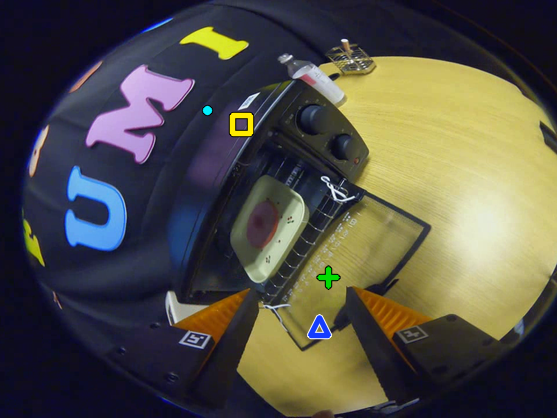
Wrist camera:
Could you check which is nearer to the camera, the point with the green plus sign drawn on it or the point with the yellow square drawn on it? The point with the yellow square drawn on it.
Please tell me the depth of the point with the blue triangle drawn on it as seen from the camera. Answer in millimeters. 248 mm.
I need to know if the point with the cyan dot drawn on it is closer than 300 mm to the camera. No.
